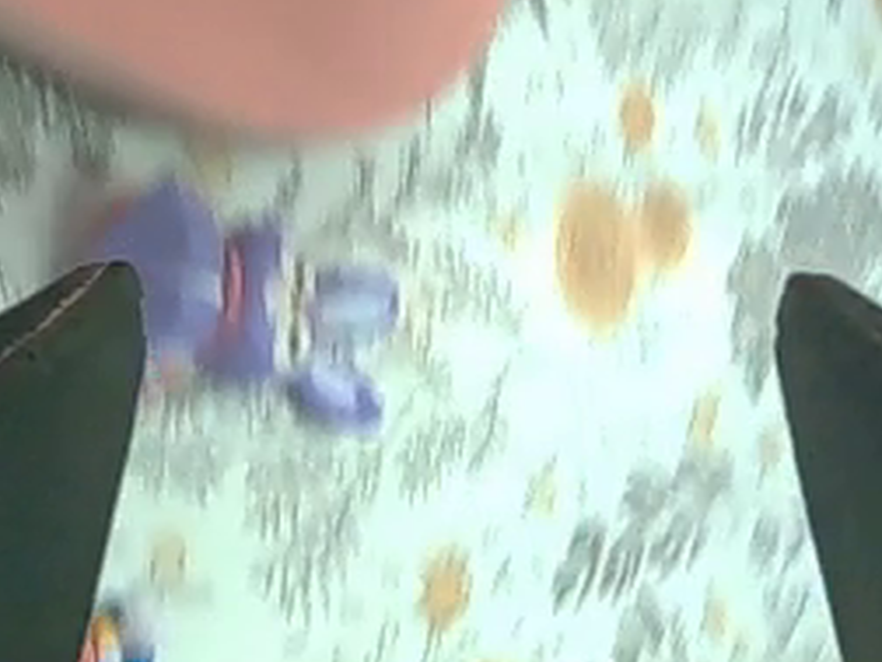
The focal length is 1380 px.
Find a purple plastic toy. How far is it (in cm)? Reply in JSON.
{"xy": [243, 309], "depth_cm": 28.5}
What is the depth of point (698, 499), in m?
0.455
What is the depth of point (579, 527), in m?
0.405
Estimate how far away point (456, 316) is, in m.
0.377
